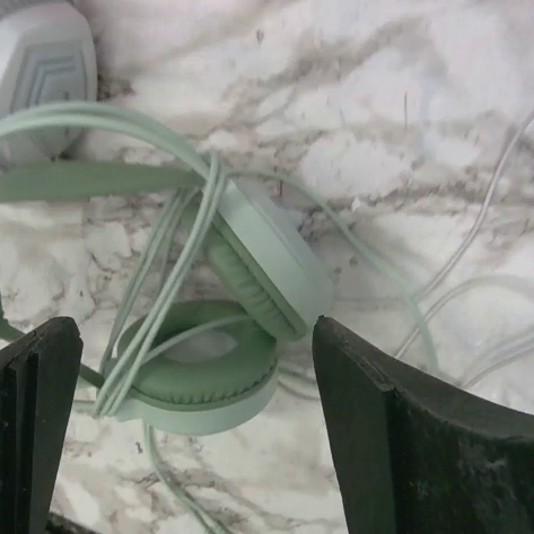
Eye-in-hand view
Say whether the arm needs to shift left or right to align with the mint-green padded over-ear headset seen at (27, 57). Going by the photo, left.
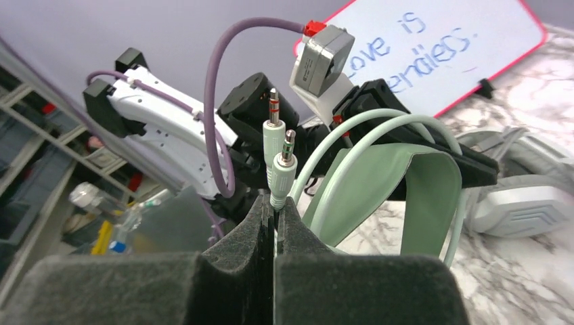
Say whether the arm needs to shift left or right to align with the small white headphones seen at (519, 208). Going by the photo, right.
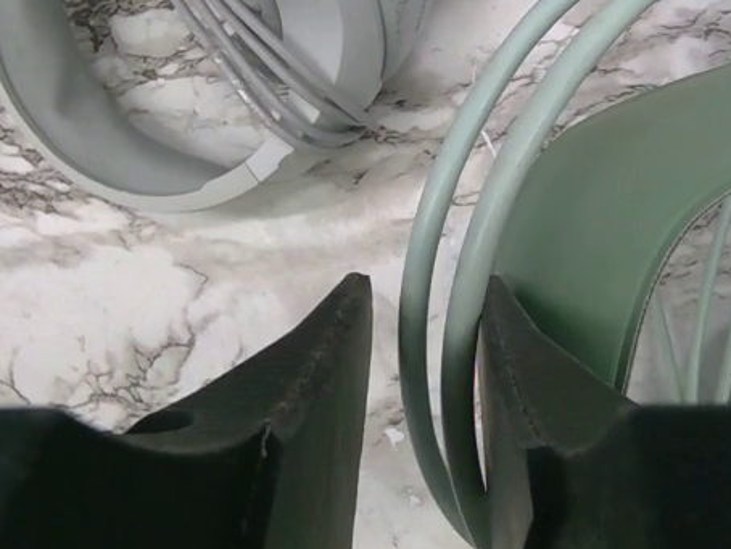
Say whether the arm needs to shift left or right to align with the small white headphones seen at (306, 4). Going by the photo, left.
